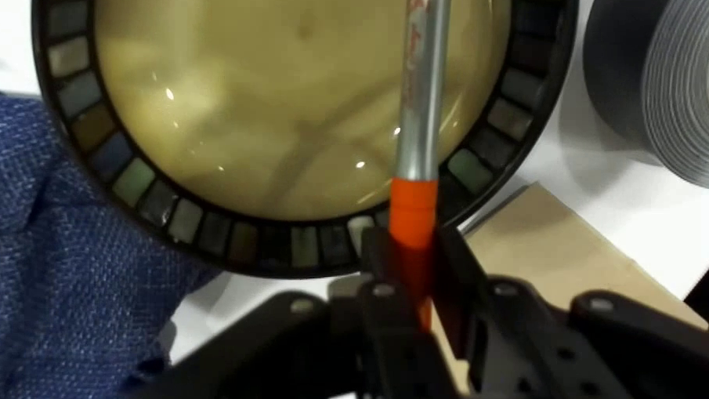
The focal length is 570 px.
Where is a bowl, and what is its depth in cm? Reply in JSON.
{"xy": [238, 77], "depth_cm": 26.6}
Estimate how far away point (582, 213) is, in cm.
35.5
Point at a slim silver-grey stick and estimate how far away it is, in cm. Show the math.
Location: (424, 59)
Opposite edges: (399, 121), (440, 124)
Size in pixels = sqrt((440 - 399)^2 + (124 - 121)^2) = 41 px
Real size: about 1.1 cm
Distance from the camera = focal length * real size / size in pixels = 570 * 1.1 / 41 = 15.3 cm
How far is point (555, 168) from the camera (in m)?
0.335
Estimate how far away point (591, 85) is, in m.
0.306
